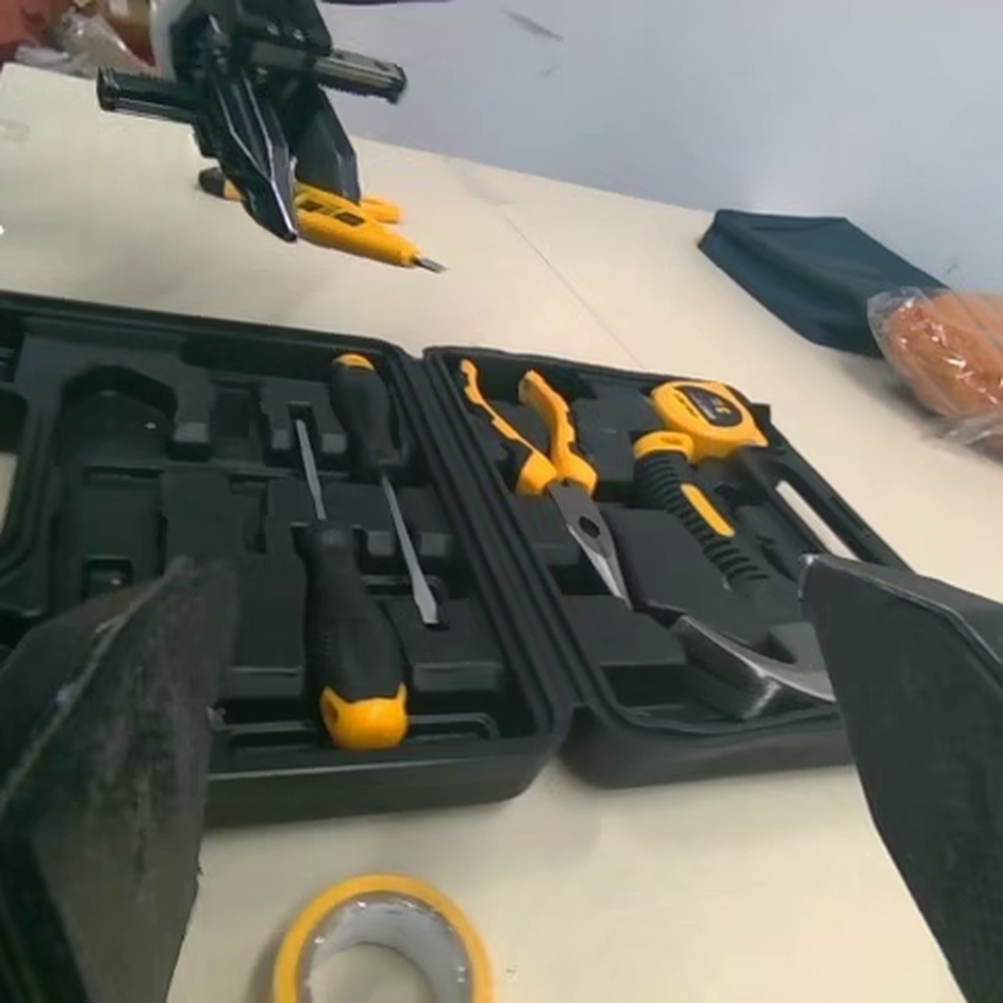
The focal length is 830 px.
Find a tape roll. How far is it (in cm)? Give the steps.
Pixel: (402, 914)
Opposite edges: (283, 938), (479, 938)
Size in pixels = 479 − 283 = 196 px
Actual size ≈ 4.6 cm
Depth = focal length × actual size / size in pixels = 830 × 4.6 / 196 = 19.5 cm
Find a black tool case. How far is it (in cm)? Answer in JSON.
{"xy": [141, 423], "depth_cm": 31.3}
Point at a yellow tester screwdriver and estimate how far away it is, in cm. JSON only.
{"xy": [331, 220], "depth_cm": 31.5}
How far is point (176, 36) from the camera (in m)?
0.31
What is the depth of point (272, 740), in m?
0.22
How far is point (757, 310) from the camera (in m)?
0.71
